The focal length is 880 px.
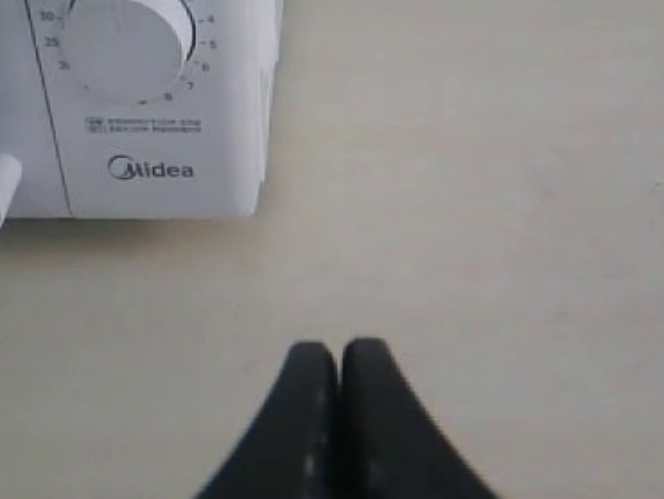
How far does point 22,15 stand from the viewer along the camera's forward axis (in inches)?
12.42

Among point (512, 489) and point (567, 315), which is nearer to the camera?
point (512, 489)

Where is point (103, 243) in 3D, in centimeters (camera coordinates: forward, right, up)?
(39.4, -10.1, 0.3)

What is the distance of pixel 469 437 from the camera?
316mm

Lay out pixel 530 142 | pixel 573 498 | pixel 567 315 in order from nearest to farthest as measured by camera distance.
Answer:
1. pixel 573 498
2. pixel 567 315
3. pixel 530 142

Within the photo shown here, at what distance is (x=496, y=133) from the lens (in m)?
0.463

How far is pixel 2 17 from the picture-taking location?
316mm

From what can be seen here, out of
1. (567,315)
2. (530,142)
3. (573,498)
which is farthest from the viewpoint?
(530,142)

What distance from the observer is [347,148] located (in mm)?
453

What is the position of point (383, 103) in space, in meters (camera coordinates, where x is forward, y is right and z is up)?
(0.487, 0.029, 0.081)

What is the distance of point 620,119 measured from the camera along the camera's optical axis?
473mm

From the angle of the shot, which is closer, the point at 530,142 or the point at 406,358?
the point at 406,358

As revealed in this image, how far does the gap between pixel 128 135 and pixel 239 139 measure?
1.72 inches

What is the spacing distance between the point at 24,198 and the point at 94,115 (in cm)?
5.5

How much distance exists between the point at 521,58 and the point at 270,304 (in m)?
0.254

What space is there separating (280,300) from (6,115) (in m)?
0.131

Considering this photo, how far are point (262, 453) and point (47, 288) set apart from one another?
0.304 m

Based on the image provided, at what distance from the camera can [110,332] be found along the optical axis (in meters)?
0.353

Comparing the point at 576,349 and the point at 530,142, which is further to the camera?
the point at 530,142

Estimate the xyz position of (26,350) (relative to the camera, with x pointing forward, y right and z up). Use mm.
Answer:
(346, -117, -38)

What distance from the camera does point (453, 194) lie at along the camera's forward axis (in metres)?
0.422

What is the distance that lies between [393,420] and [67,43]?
25.3 cm

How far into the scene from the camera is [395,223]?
0.406 m
